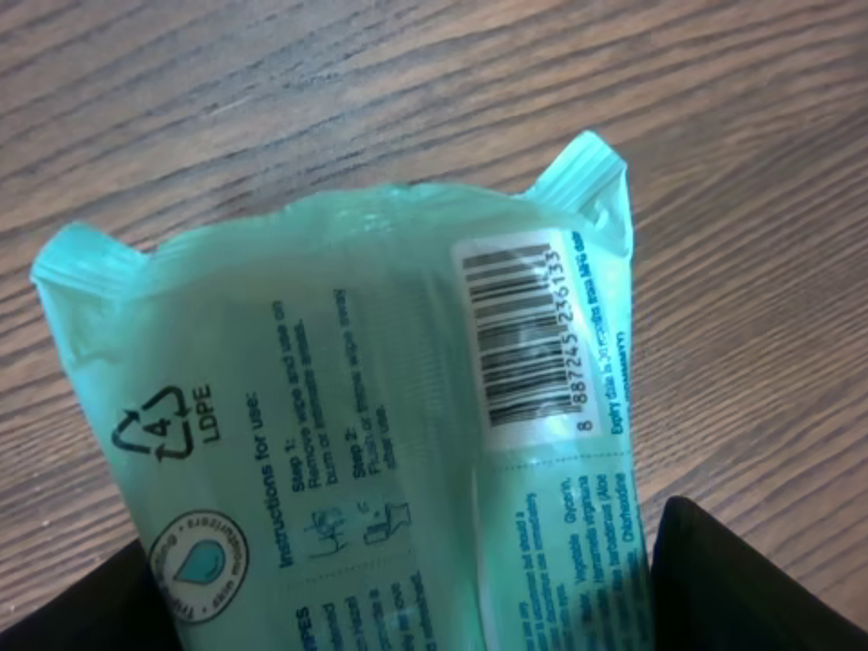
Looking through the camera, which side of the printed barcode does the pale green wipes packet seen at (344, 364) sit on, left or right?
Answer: Left
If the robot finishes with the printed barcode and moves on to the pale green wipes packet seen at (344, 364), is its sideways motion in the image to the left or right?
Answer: Left
